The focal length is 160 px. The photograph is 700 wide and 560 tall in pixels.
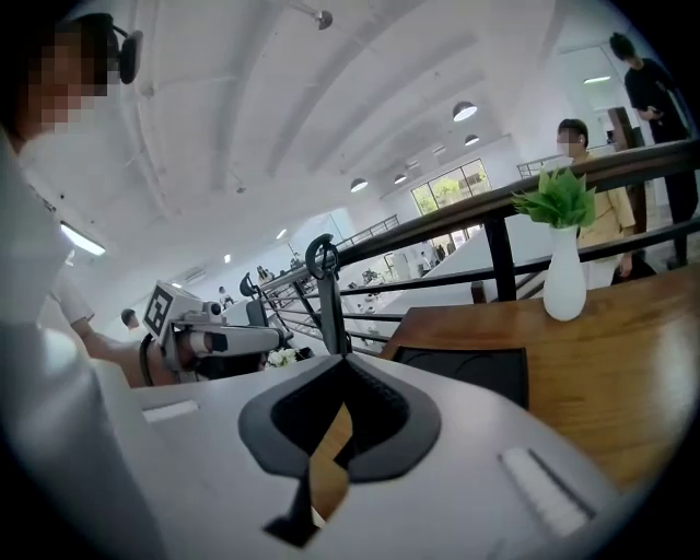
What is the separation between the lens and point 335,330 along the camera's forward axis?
0.53 m

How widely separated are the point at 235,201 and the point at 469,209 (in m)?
5.08

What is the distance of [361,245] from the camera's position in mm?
713

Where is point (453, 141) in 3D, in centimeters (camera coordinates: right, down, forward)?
(368.5, -461.0, 423.6)

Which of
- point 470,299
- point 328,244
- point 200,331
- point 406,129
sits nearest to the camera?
point 200,331

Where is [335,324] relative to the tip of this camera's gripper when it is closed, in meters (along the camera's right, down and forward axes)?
(-0.031, 0.107, 0.407)

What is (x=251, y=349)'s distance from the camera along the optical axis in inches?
6.17

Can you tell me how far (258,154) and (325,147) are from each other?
6.018 feet

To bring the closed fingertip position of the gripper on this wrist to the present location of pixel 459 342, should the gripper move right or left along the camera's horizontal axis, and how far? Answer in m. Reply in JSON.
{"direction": "right", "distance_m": 0.282}

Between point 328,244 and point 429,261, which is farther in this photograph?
point 429,261

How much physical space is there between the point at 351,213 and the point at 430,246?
3.98m

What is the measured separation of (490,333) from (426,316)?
212 millimetres

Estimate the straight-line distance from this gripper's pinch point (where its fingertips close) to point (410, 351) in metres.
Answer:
0.28

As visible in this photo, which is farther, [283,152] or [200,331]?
[283,152]

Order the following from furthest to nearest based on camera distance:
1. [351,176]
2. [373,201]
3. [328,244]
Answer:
[373,201]
[351,176]
[328,244]

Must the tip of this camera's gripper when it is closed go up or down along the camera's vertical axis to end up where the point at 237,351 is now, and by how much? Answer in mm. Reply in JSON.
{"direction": "down", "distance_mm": 32}

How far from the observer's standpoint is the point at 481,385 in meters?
0.18

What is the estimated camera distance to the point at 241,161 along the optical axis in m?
2.94

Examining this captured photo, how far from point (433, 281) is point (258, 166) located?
472.2 centimetres

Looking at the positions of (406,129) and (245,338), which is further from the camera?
(406,129)

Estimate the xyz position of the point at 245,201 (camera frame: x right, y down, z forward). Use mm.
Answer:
(-2823, -2015, 3969)

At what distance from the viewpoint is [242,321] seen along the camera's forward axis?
1.52 meters

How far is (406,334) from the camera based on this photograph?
1.575ft

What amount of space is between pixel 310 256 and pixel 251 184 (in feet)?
15.25

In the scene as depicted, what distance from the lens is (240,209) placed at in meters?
4.01

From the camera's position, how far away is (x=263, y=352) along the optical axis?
0.535 feet

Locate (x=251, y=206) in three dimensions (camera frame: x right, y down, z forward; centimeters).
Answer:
(-276.6, -196.0, 418.4)
